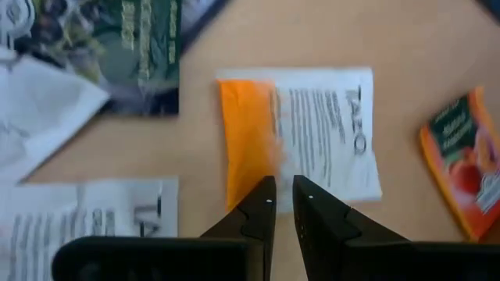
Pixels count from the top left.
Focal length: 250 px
Operator: Which way, left or right in the camera's view, would the orange-red packet at column 466, row 172 move if kicked on the side turned toward the white-and-orange packet at column 312, row 133?
Robot: right
Operator: After a quarter turn clockwise of the image, which of the white-and-orange packet at column 312, row 133 or the dark teal packet at column 133, row 54 lies closer to the left edge?
Robot: the white-and-orange packet
Operator: Is pulling the orange-red packet at column 466, row 172 to the right in the photo a way to move it away from the dark teal packet at column 133, row 54?
Robot: yes
Operator: Putting the dark teal packet at column 133, row 54 and the white-and-orange packet at column 312, row 133 in a lunchbox without changing their sideways order in the image, on which side does the white-and-orange packet at column 312, row 133 end up: right or left?
Robot: right
Operator: If depth keying removed only the more distant of the orange-red packet at column 466, row 172 and the dark teal packet at column 133, row 54, would the dark teal packet at column 133, row 54 stay in the picture?
Robot: yes
